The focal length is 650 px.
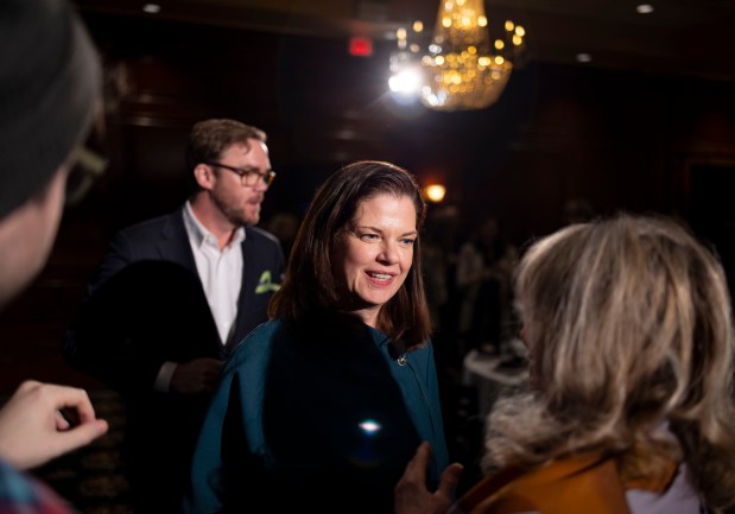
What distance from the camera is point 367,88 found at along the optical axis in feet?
25.5

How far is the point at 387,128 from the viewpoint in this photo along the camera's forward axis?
804cm

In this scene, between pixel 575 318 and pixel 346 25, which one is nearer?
pixel 575 318

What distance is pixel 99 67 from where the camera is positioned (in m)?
0.56

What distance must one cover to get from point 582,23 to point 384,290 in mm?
7304

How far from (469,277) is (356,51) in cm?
292

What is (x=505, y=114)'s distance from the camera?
8.52 m

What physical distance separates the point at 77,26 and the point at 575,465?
778 mm

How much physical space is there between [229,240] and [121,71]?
16.8ft

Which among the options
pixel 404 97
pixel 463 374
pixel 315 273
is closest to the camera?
pixel 315 273

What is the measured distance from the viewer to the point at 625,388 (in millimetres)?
887

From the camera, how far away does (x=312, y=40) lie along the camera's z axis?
7469mm

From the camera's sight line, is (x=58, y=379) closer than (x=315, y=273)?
No

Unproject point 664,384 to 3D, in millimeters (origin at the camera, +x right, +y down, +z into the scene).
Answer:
(407, 174, 896)

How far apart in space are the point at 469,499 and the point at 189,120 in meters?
6.71

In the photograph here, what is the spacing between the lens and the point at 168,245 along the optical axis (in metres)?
2.39

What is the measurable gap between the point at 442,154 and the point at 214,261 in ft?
20.4

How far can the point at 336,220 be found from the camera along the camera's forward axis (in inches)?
63.2

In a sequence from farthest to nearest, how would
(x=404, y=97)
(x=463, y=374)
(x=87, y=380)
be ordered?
(x=404, y=97), (x=87, y=380), (x=463, y=374)

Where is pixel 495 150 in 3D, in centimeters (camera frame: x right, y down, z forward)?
(168, -140, 857)

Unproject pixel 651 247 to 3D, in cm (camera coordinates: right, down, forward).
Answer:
(39, -1, 91)

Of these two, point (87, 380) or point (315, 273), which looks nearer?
point (315, 273)

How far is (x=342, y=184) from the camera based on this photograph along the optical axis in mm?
1600
